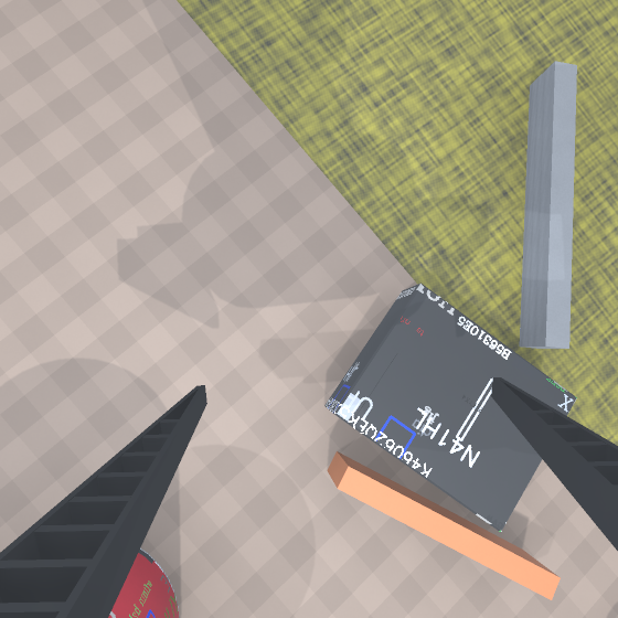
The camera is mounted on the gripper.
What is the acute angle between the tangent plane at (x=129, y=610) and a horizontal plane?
Approx. 90 deg.
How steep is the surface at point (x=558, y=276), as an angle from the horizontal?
Approx. 0 deg.
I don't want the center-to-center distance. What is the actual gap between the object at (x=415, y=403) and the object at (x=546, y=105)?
Approx. 1.3cm.
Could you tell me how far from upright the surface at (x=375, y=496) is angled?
Approx. 90 deg.
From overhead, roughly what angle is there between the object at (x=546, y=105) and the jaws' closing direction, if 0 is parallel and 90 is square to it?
Approx. 83 deg.
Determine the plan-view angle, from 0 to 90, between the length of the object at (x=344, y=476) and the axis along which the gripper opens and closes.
Approx. 30 deg.
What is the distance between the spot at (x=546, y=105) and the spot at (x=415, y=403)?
Approx. 15.9cm.
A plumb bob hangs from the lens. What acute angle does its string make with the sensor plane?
Approx. 81 deg.
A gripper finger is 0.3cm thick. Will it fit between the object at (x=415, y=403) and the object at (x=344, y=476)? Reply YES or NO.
YES.
